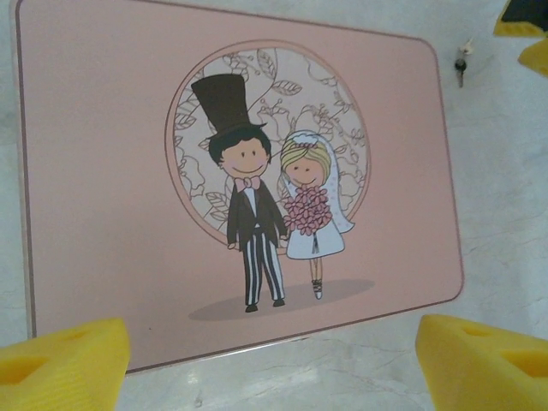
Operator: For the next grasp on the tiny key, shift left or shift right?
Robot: Right
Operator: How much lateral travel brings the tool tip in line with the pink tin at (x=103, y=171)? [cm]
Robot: 7.5 centimeters to the left
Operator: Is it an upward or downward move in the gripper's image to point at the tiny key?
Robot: Up
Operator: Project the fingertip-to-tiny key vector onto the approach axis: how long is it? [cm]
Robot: 31.7 centimeters
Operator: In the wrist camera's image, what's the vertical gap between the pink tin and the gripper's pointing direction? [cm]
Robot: 2.1 centimeters up
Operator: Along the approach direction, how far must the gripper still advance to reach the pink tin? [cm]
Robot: 7.3 centimeters
